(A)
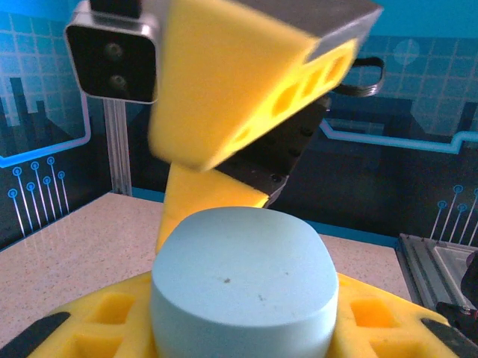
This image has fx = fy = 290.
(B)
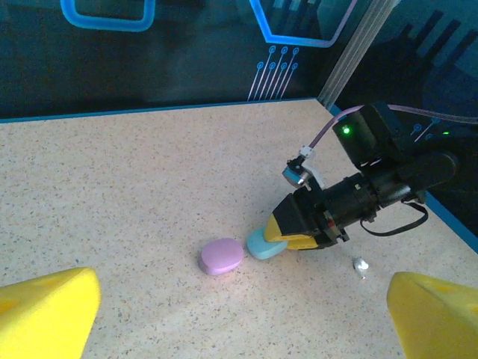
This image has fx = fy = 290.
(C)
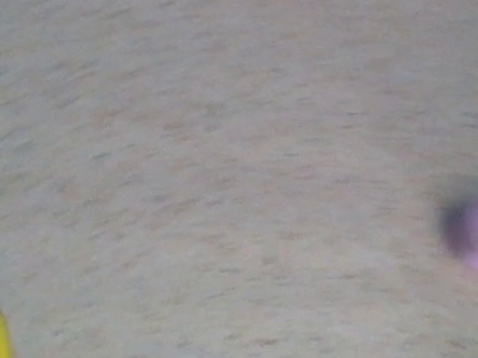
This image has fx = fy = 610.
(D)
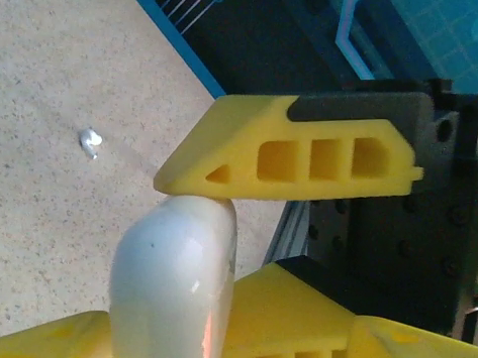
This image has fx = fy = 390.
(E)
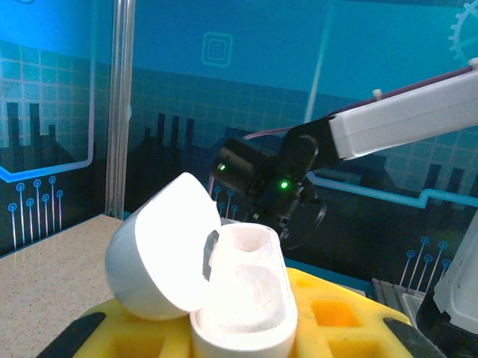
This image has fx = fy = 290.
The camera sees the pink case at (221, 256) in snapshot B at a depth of thirty-eight centimetres.
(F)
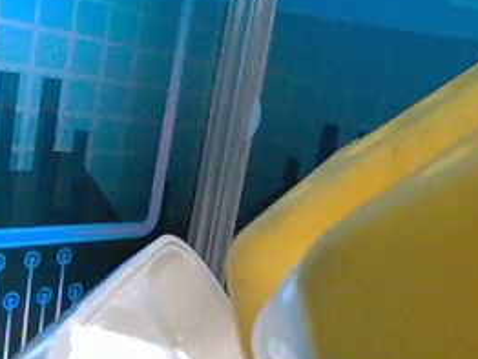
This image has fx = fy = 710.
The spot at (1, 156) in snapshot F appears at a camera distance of sixty-four centimetres.
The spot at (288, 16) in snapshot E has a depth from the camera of sixty-four centimetres.
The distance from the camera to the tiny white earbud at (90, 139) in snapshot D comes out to forty-one centimetres.
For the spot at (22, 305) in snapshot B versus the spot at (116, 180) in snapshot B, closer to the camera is the spot at (22, 305) in snapshot B.
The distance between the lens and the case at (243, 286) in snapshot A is five centimetres.
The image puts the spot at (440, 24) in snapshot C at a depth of forty centimetres.
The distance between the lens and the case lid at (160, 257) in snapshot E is six centimetres.
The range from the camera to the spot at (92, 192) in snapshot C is twenty-nine centimetres.
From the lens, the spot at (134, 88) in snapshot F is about seventy-three centimetres away.
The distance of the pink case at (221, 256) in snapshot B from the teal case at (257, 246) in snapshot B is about six centimetres.
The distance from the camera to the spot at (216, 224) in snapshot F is eighty-three centimetres.
